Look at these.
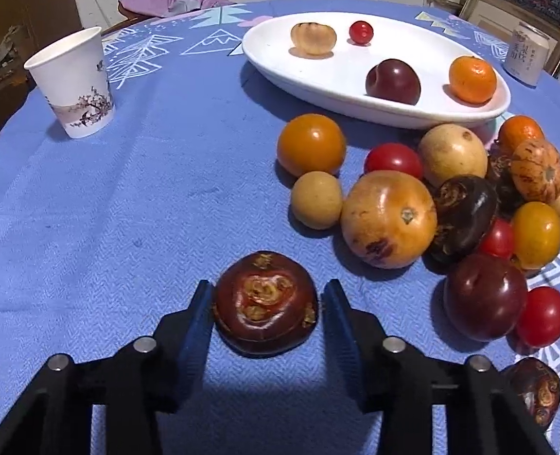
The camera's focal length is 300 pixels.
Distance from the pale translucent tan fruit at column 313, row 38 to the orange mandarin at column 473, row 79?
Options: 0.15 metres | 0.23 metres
0.15 metres
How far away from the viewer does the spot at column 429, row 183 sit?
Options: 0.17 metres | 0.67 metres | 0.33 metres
0.17 metres
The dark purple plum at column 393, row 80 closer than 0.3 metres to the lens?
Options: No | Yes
Yes
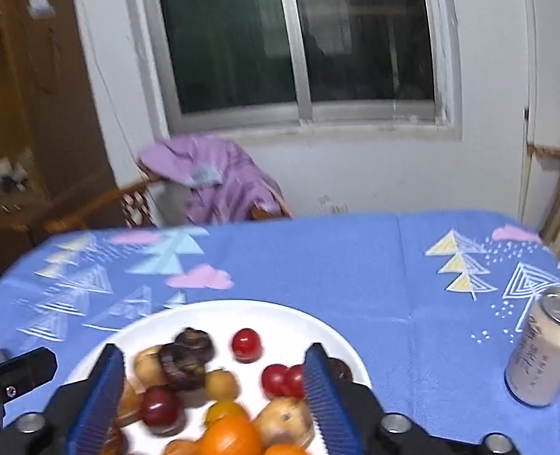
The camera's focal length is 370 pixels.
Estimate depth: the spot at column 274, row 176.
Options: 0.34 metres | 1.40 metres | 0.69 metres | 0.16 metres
1.40 metres
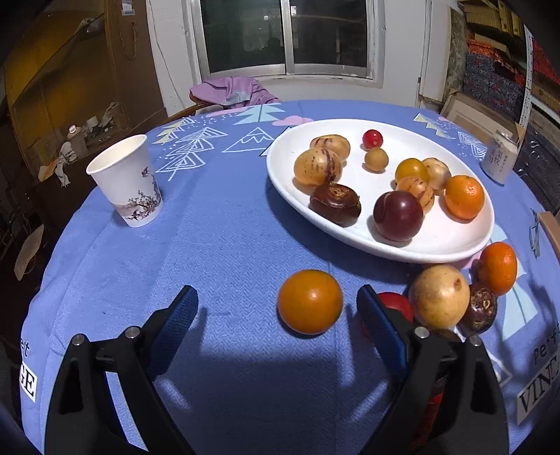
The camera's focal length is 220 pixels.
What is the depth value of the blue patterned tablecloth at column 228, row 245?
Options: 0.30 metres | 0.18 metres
0.18 metres
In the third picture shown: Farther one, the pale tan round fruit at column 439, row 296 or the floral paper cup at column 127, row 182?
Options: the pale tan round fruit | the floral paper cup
the floral paper cup
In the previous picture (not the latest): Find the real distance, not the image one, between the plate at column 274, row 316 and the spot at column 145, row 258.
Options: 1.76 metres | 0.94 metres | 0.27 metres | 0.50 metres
0.27 metres
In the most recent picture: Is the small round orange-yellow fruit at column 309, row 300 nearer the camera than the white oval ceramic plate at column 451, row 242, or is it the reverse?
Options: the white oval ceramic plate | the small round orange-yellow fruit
the small round orange-yellow fruit
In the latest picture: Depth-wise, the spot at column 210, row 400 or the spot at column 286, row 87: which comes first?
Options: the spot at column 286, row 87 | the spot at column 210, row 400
the spot at column 210, row 400
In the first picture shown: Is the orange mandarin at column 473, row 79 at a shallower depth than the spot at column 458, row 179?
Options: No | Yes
No
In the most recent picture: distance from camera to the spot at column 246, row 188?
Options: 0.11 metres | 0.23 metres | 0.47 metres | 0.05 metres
0.23 metres
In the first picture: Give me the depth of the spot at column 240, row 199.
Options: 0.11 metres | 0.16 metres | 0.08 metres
0.16 metres
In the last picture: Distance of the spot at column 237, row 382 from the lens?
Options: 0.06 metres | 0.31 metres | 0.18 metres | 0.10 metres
0.10 metres
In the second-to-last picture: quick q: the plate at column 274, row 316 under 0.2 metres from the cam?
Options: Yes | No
No
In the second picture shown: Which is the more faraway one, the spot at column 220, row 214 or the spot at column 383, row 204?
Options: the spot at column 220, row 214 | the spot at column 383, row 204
the spot at column 383, row 204
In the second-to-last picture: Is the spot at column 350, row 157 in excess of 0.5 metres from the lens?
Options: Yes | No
Yes
